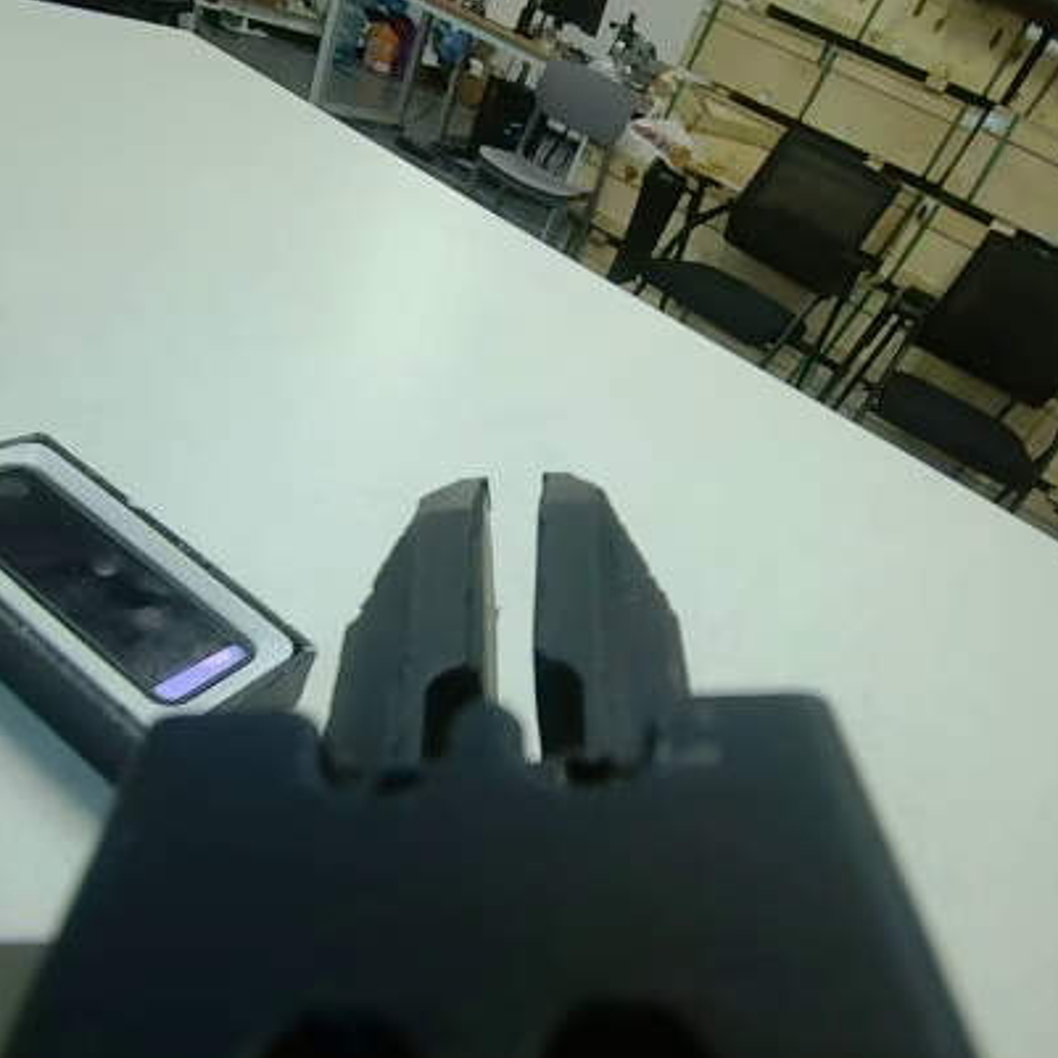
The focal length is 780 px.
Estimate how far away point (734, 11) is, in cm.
272.2
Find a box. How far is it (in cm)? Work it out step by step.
Position in the image: (72, 602)
Endpoints: (5, 681), (143, 511)
Size in the image = sqrt((143 - 5)**2 + (681 - 511)**2) = 219 px
Actual size ~ 5.2 cm
Distance from the camera = focal length * actual size / size in the image = 780 * 5.2 / 219 = 18.5 cm
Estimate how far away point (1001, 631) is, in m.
0.404
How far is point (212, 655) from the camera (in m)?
0.182
